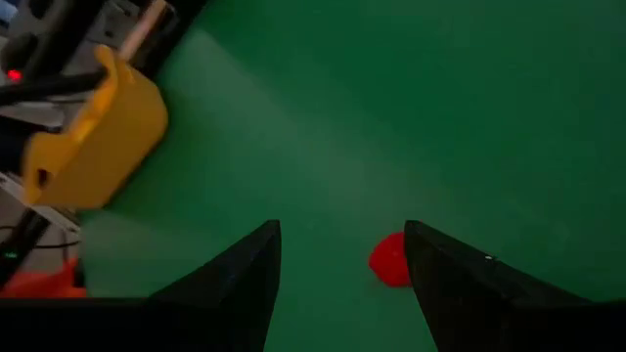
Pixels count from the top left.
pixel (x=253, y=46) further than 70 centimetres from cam no
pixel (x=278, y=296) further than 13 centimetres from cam yes
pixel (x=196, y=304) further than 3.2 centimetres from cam yes
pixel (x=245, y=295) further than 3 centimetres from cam yes
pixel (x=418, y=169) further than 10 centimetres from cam yes
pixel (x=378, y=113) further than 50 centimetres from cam no
